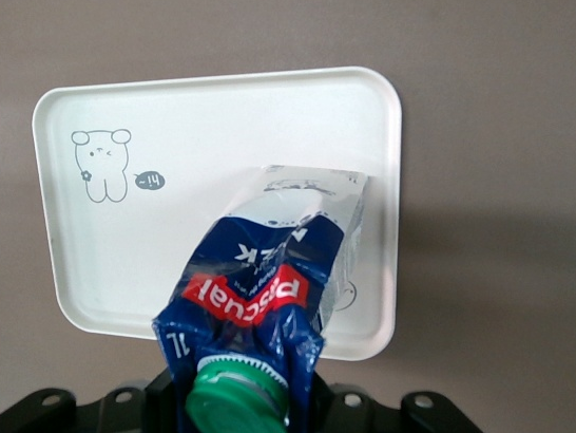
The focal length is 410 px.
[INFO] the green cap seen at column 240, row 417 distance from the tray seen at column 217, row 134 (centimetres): 23.8
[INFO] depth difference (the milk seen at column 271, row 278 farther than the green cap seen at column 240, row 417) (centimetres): 2.7
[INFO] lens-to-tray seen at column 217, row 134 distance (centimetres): 32.0
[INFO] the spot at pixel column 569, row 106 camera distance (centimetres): 26.6
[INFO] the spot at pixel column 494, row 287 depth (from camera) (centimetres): 29.7
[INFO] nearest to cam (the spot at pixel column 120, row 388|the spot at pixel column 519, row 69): spot at pixel column 120, row 388
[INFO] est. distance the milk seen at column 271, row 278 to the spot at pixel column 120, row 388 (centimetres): 6.0
